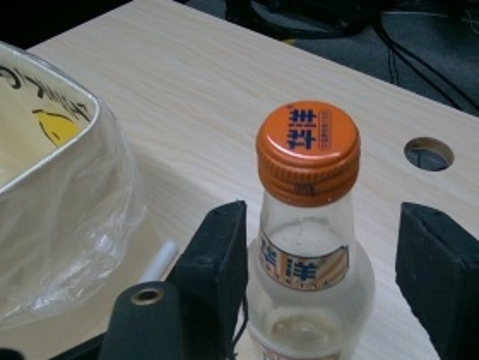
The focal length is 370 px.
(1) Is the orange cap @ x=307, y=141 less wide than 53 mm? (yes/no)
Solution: yes
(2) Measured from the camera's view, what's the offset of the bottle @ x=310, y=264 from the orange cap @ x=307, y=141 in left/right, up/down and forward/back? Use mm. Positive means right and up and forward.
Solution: (+2, -35, +27)
